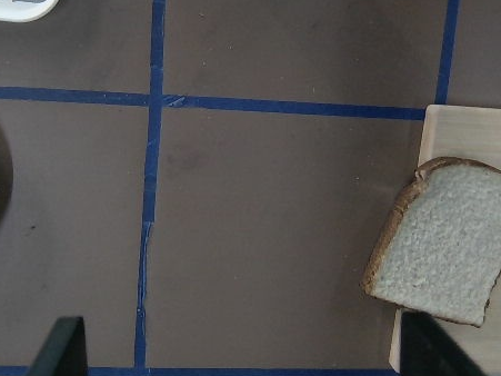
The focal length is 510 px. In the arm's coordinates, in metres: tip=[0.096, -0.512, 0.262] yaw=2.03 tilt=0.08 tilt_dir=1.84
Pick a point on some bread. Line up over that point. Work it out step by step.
Bread: pixel (449, 234)
Spot straight below the gripper: (192, 175)
Offset right in the image ≈ 0.210 m
Offset up in the image ≈ -0.051 m
Image right, in the arm's axes = (cos(yaw), sin(yaw)) = (cos(2.03), sin(2.03)) = (-0.443, 0.896)
Image up, in the arm's axes = (-sin(yaw), cos(yaw)) = (-0.896, -0.443)
Move = offset right · image right + offset up · image up = 0.210 · (-0.443, 0.896) + (-0.051) · (-0.896, -0.443) = (-0.047, 0.211) m
Target = tip + move = (0.096, -0.512) + (-0.047, 0.211) = (0.049, -0.301) m
Length of the move = √((-0.047)² + 0.211²) = 0.216 m
Lined up already (within 0.02 m)? 0.216 ≥ 0.02, so no
